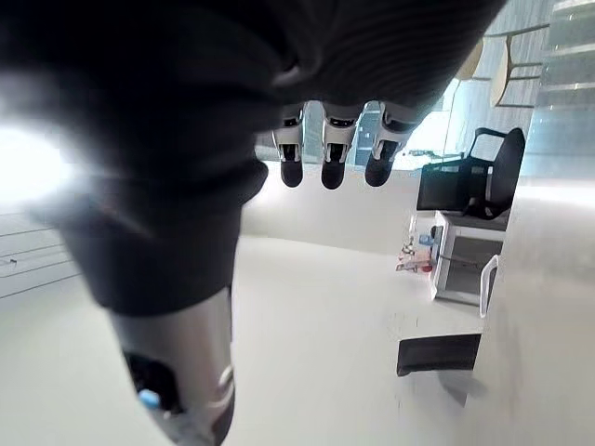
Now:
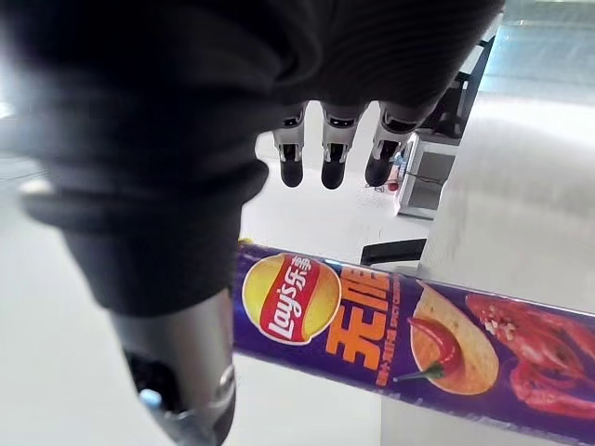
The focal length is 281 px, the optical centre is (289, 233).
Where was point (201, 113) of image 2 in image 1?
on the gripper
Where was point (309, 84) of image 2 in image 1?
on the gripper
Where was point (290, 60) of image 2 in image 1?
on the gripper
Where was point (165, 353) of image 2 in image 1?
on the gripper
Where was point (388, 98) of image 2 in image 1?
on the gripper
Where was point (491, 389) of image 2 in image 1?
out of view
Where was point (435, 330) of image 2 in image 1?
out of view
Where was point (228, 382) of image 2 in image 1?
on the gripper
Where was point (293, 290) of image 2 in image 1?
out of view
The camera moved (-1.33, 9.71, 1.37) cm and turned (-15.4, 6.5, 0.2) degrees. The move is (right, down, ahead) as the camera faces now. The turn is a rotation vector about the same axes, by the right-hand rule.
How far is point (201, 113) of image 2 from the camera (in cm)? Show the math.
In image 1: it moves with the camera, so can't triangulate
Depth ≈ 4.5 cm
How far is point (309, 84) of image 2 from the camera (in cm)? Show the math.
In image 1: it moves with the camera, so can't triangulate
Depth ≈ 7.5 cm
